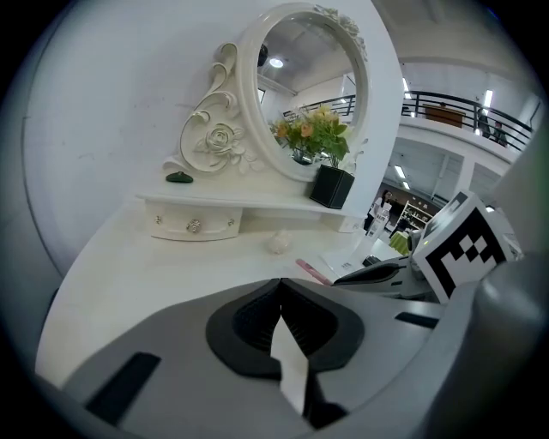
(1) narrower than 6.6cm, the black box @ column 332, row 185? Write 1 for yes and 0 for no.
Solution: 0
